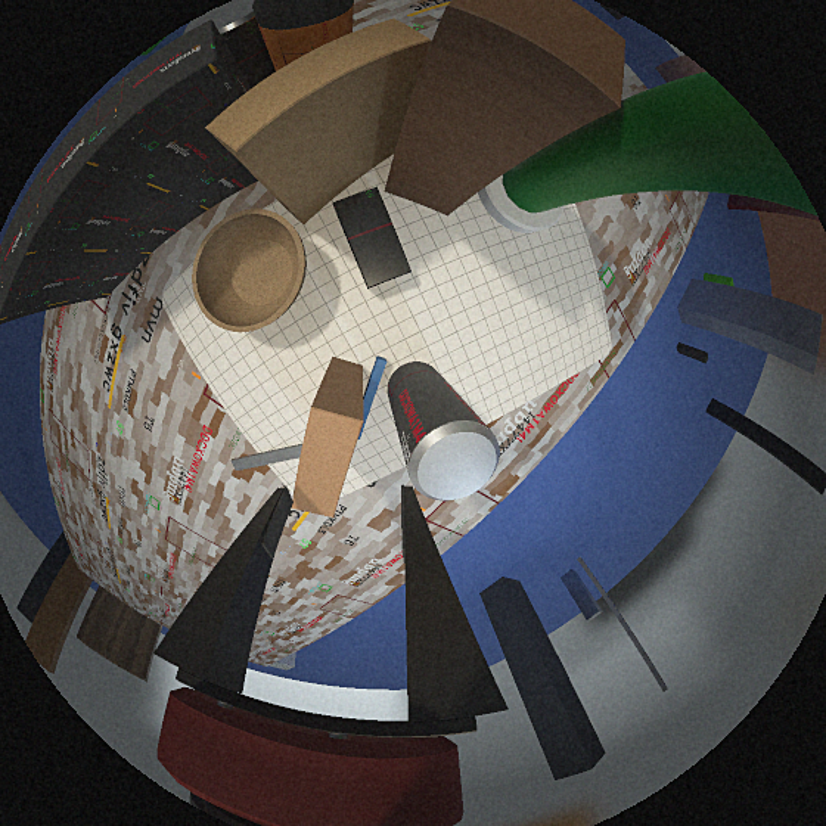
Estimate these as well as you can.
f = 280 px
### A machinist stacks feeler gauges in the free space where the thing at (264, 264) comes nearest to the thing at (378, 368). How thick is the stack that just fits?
86 mm

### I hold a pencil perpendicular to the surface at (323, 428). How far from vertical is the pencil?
0°

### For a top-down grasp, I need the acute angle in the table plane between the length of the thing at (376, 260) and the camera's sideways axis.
69°

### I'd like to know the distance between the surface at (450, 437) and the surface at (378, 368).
124 mm

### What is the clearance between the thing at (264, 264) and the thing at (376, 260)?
33 mm

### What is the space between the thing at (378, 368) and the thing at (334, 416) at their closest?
10 mm

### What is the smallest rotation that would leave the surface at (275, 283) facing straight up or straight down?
0°

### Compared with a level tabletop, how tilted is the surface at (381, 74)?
90°

